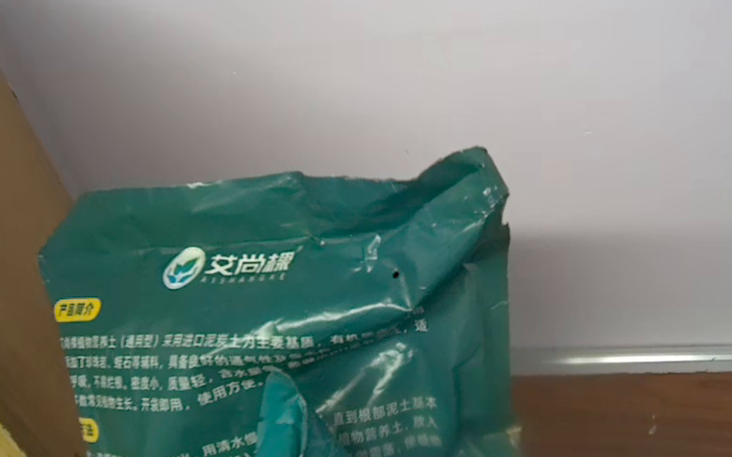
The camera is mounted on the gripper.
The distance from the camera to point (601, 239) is 501 millimetres.
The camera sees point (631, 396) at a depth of 521 millimetres.
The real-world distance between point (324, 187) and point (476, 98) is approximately 251 millimetres.
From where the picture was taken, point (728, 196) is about 457 millimetres away.
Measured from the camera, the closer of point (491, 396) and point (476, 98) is point (491, 396).
